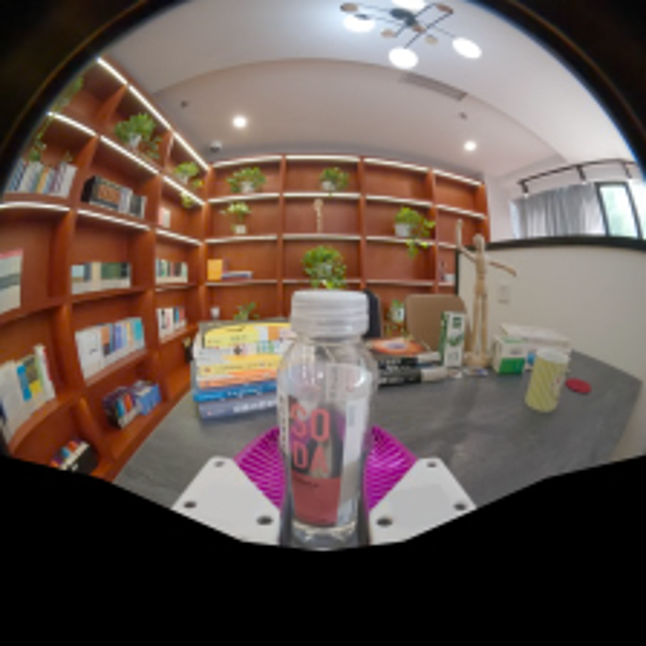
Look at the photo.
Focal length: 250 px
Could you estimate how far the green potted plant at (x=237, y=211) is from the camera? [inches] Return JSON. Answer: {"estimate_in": 90.1}
